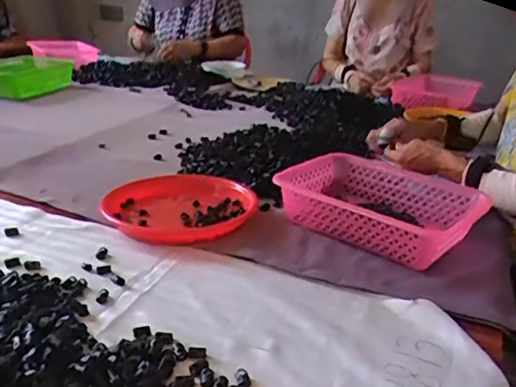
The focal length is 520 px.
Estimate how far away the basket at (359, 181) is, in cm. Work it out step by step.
Opposite edges: (275, 174), (462, 240)
Actual size ≈ 28.0 cm
Size in the image = √((462 - 275)² + (240 - 174)²) = 198 px
Distance = focal length × actual size / size in the image = 520 × 28.0 / 198 = 73.5 cm
